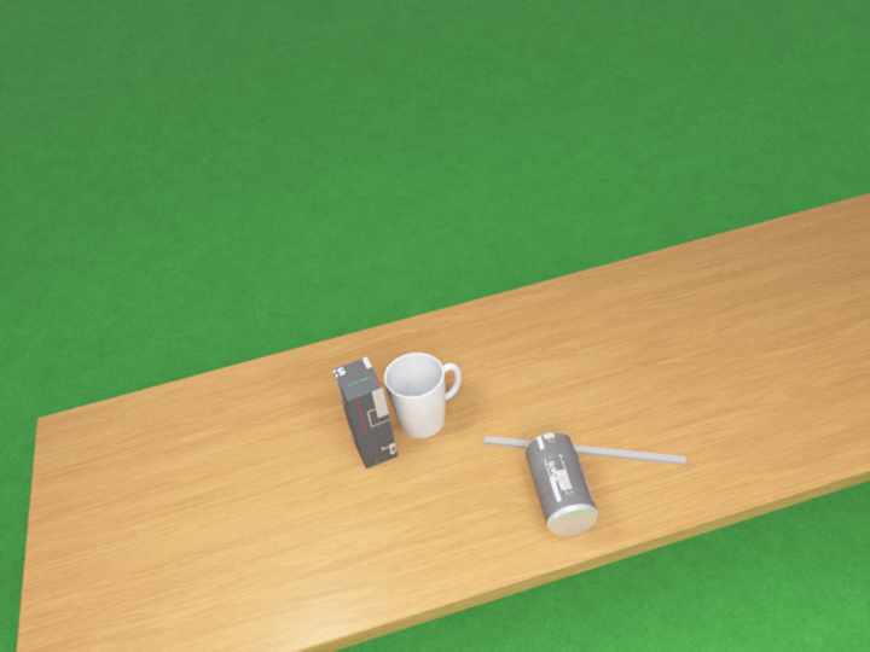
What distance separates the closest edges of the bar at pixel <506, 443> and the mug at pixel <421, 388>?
66 mm
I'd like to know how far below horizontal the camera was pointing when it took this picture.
45°
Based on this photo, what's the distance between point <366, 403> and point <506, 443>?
218 mm
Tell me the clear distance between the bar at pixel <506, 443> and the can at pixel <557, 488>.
9 mm
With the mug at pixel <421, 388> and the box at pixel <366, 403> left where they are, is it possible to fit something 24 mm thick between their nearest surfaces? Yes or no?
No
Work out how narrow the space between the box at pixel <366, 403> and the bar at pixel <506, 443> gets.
124 mm
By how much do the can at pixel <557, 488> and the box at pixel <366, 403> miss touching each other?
180 mm
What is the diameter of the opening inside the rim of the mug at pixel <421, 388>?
79 mm
